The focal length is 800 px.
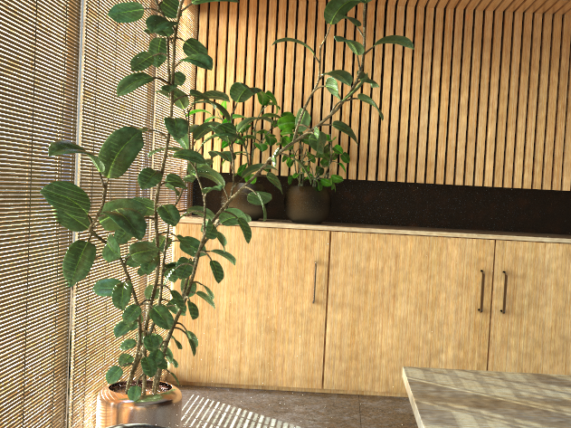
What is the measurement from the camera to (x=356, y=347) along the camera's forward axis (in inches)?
236

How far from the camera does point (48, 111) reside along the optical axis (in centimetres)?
347

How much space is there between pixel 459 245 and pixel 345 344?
113 cm

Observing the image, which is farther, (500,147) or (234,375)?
(500,147)

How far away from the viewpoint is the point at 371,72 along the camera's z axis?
6749 millimetres

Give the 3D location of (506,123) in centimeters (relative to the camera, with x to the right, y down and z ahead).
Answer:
(186, -76, 668)

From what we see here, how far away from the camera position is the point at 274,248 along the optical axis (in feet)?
19.8

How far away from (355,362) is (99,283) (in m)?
2.58

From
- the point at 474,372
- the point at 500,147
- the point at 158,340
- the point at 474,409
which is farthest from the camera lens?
the point at 500,147

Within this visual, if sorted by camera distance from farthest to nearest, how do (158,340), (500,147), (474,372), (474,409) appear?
1. (500,147)
2. (158,340)
3. (474,372)
4. (474,409)

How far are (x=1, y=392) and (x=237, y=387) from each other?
10.3 feet

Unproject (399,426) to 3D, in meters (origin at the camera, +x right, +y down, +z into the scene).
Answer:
(0.75, 1.41, 5.24)

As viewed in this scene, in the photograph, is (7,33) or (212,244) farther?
(212,244)

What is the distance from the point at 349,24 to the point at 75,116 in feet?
10.8

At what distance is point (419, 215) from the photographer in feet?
22.1

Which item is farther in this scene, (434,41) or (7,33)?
(434,41)

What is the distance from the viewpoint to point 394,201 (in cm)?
676

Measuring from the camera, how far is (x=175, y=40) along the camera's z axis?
360 centimetres

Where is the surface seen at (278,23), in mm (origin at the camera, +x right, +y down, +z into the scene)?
(-55, -1553, 6592)

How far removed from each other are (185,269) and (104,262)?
45 centimetres

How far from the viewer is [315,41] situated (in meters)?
6.78

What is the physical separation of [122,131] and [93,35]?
827 mm

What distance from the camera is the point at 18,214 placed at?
3.20m
